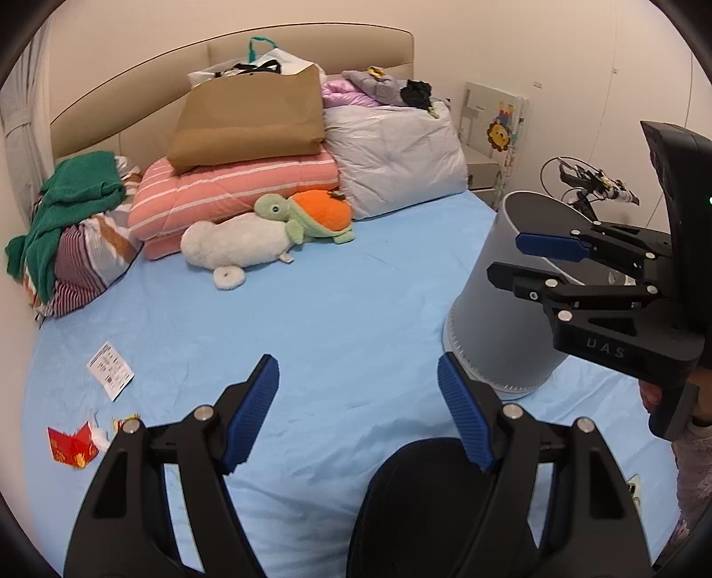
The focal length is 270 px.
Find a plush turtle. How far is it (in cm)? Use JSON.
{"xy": [312, 213], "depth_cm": 63.0}
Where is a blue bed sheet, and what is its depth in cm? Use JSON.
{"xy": [352, 318], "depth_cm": 53.0}
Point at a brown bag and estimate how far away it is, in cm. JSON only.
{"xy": [256, 115], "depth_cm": 56.5}
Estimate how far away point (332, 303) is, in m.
0.554
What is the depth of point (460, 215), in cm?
79.4
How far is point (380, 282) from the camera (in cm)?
59.5
